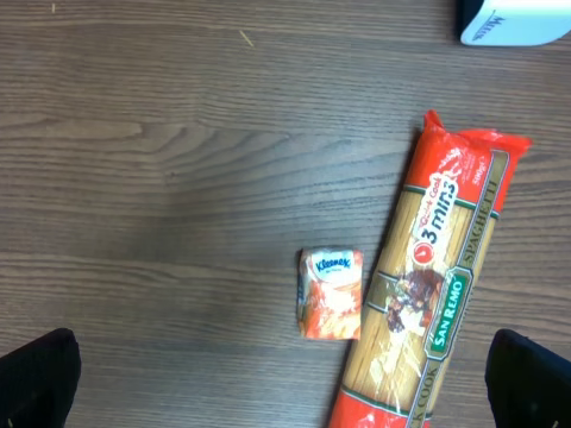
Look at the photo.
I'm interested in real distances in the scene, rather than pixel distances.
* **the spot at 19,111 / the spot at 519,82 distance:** 0.453 metres.
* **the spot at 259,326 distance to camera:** 0.351 metres.
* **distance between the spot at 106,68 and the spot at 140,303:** 0.214 metres.
